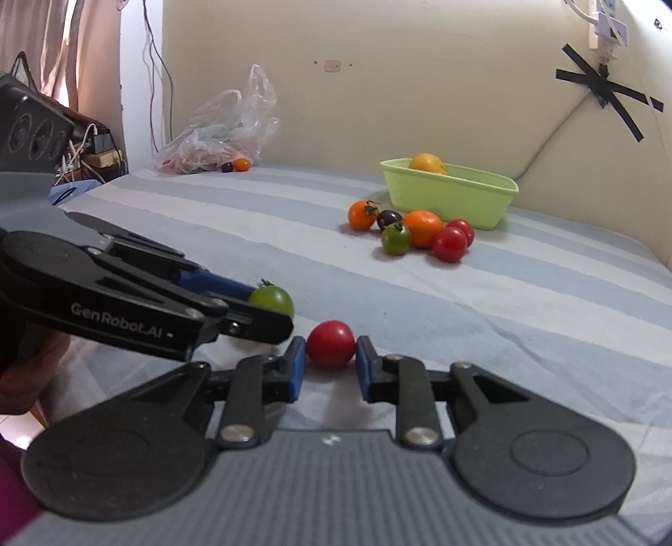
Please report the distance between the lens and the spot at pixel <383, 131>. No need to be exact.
0.54 m.
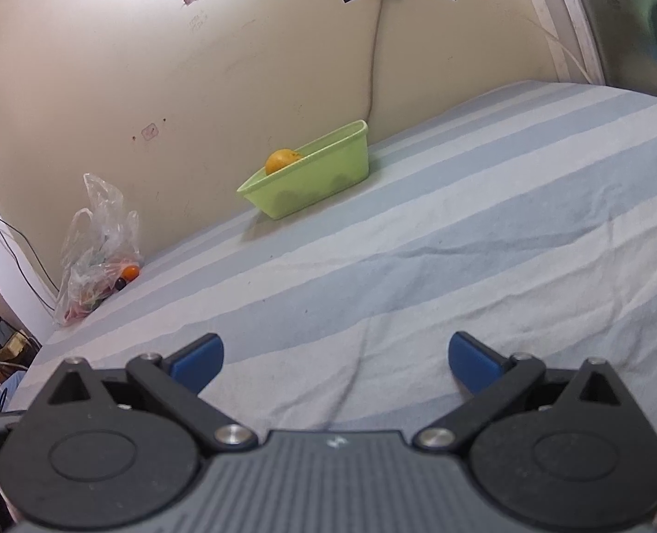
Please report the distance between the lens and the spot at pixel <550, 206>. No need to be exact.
0.19 m.
